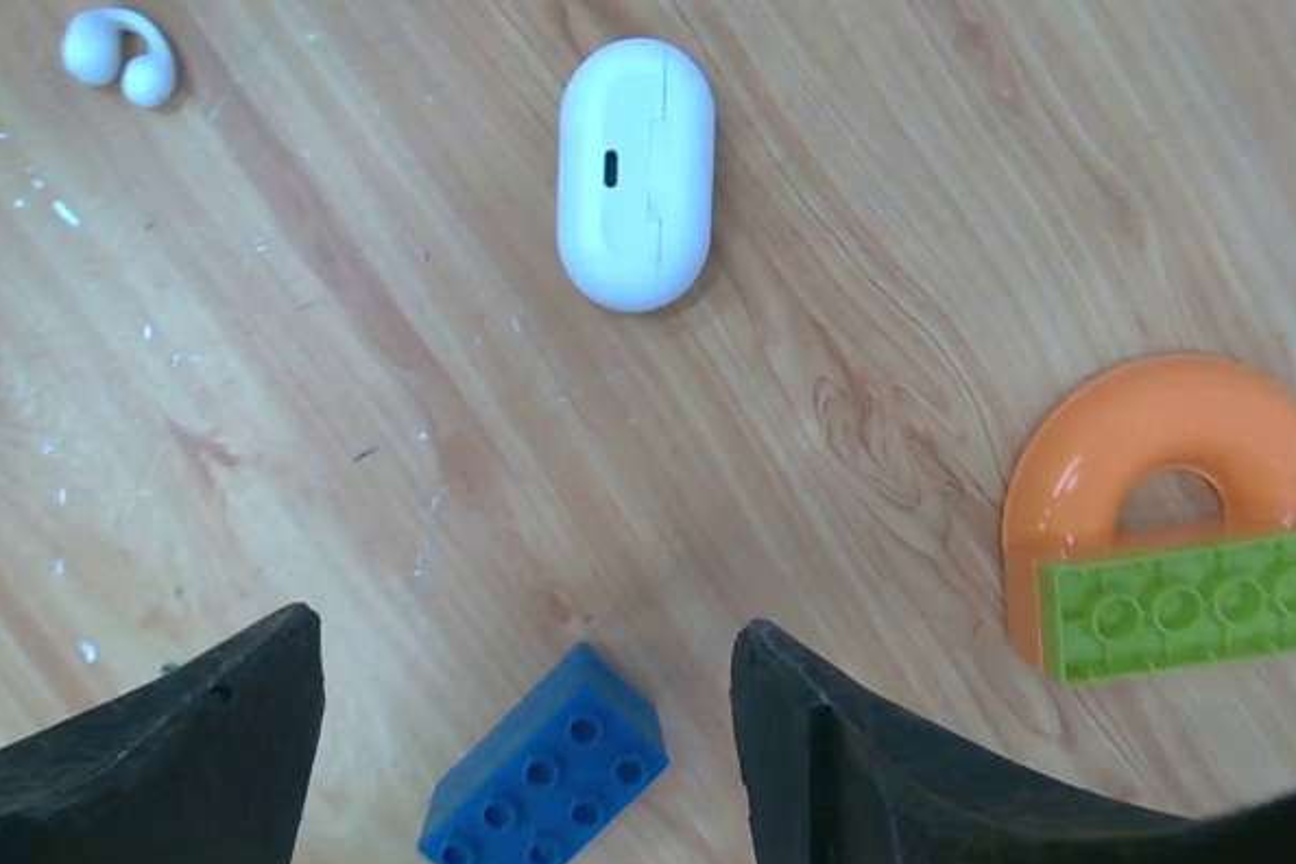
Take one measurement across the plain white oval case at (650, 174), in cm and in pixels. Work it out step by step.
True span ≈ 3.9 cm
Edges: (560, 172), (713, 176)
Span in the image = √((713 − 560)² + (176 − 172)²) = 153 px
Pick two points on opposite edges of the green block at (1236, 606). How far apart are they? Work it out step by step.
True span ≈ 3.1 cm
Edges: (1228, 543), (1244, 657)
Span in the image = √((1244 − 1228)² + (657 − 543)²) = 115 px
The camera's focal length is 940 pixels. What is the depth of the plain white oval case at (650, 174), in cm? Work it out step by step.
Distance = focal length × true span ÷ span in the image = 940 × 3.9 ÷ 153 = 24.0 cm
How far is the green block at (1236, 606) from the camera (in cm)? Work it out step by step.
Distance = focal length × true span ÷ span in the image = 940 × 3.1 ÷ 115 = 25.3 cm
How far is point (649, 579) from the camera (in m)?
0.274
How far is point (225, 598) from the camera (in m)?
0.275
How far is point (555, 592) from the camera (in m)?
0.274
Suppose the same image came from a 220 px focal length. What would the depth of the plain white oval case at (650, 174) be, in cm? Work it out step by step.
Distance = focal length × true span ÷ span in the image = 220 × 3.9 ÷ 153 = 5.6 cm
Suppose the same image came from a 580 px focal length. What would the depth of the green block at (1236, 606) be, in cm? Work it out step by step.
Distance = focal length × true span ÷ span in the image = 580 × 3.1 ÷ 115 = 15.6 cm
